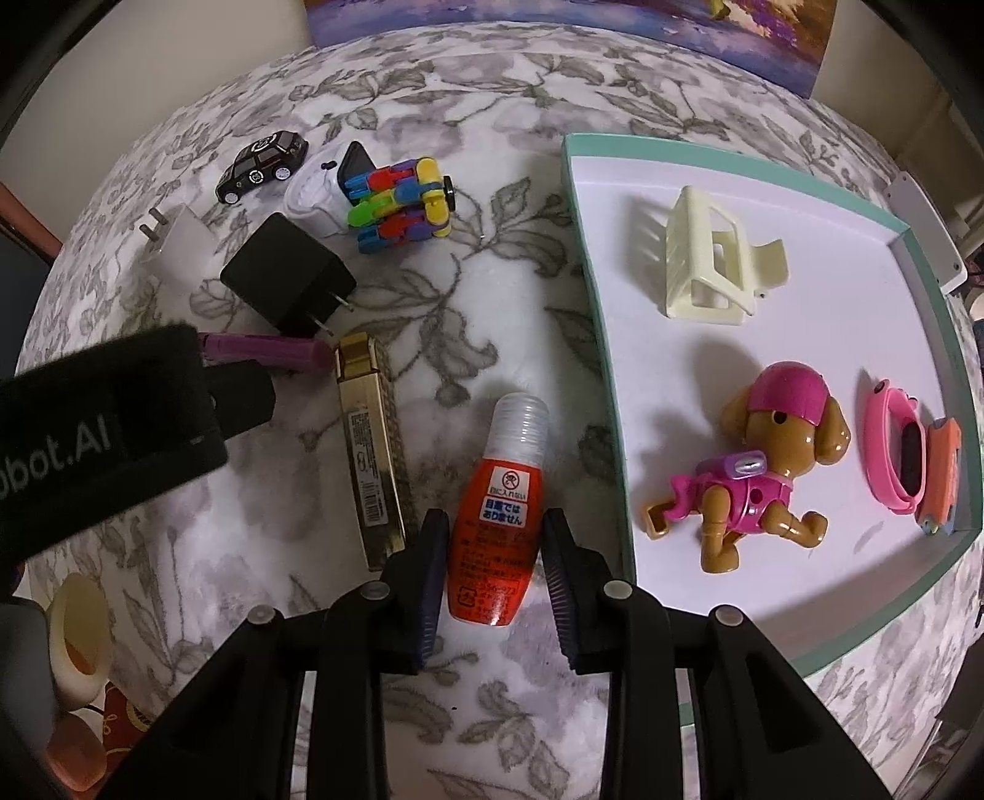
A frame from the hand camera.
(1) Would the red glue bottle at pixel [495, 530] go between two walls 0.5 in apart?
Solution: no
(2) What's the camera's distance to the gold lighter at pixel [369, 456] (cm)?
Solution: 11.6
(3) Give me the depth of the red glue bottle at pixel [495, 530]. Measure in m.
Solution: 0.108
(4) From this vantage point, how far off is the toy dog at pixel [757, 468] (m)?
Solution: 0.092
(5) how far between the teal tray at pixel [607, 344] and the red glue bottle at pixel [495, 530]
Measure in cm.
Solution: 6.3
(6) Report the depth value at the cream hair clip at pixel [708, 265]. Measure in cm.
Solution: 10.7
